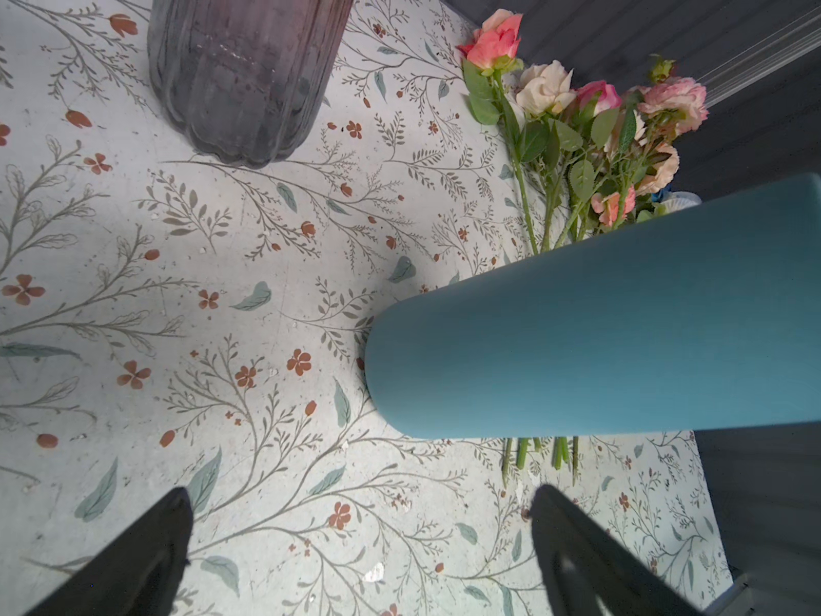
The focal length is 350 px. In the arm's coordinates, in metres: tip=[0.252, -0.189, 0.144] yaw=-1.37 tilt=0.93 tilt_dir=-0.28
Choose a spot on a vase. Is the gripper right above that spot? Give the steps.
Vase: pixel (239, 56)
Going straight down, the gripper lands at: (243, 466)
Offset right in the image ~ -0.042 m
Offset up in the image ~ 0.180 m
Image right, in the arm's axes = (cos(yaw), sin(yaw)) = (cos(-1.37), sin(-1.37)) = (0.199, -0.980)
Image up, in the arm's axes = (-sin(yaw), cos(yaw)) = (0.980, 0.199)
Move = offset right * image right + offset up * image up = -0.042 * (0.199, -0.980) + 0.180 * (0.980, 0.199) = (0.168, 0.077) m
Target = tip + move = (0.252, -0.189) + (0.168, 0.077) = (0.420, -0.112) m
Length of the move = sqrt(0.168**2 + 0.077**2) = 0.185 m
Lined up (within 0.02 m)? 0.185 >= 0.02, so no
